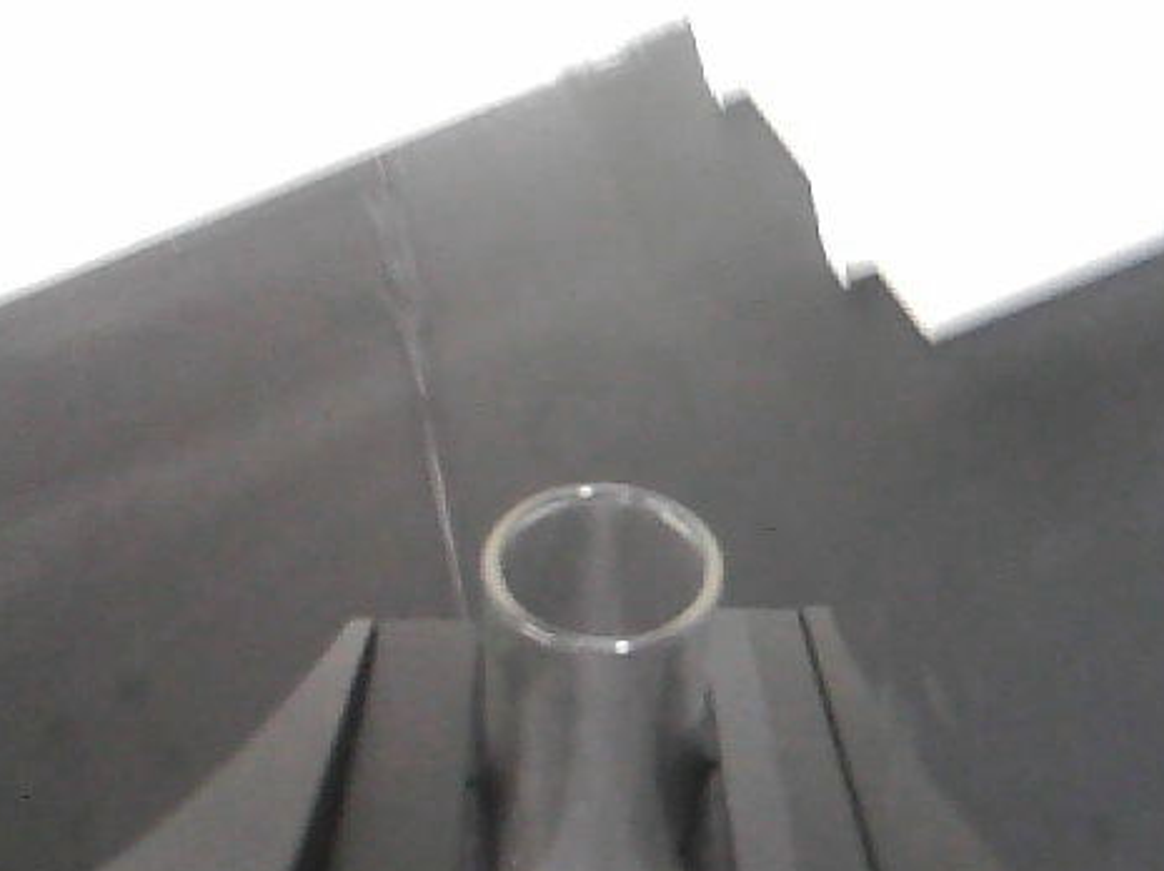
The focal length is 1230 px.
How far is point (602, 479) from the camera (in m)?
0.397
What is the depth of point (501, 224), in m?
0.532
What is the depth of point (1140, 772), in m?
0.276
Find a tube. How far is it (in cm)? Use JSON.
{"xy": [602, 576], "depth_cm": 10.2}
